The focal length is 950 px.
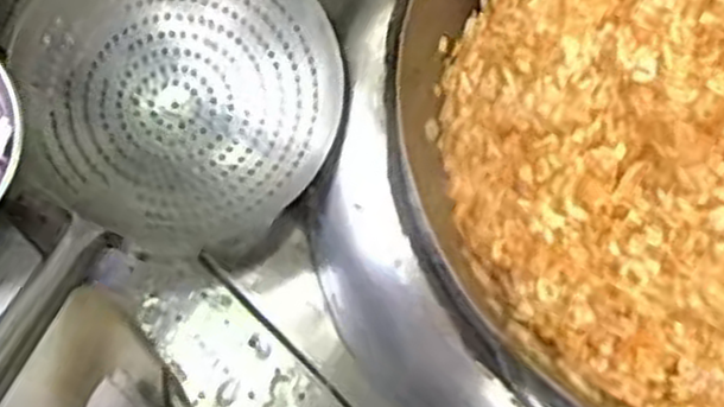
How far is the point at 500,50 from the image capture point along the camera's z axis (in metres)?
0.649

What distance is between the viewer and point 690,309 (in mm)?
595

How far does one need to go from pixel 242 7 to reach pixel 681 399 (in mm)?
403

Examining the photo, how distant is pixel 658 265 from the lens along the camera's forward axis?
0.605 metres

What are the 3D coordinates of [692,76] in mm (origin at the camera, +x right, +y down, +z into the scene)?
(213, -85, 653)

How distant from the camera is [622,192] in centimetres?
61.1

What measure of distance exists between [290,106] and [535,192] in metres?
0.202

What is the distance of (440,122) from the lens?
2.027ft

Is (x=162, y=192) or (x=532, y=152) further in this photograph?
(x=162, y=192)

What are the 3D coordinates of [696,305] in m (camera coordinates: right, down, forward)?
(0.190, 0.056, 0.597)

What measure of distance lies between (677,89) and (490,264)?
181 millimetres

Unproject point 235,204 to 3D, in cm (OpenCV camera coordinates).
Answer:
(-9.3, 0.1, 69.1)

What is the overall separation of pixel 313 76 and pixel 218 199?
11.7 centimetres

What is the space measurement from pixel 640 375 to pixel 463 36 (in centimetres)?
23.5

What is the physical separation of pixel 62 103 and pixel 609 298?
0.401 metres

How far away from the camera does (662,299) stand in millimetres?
596

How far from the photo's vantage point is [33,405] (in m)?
0.599

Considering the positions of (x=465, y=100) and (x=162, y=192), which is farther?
(x=162, y=192)

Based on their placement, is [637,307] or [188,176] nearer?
[637,307]

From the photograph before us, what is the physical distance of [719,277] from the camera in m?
0.607

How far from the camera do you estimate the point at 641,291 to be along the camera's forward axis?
0.596 m
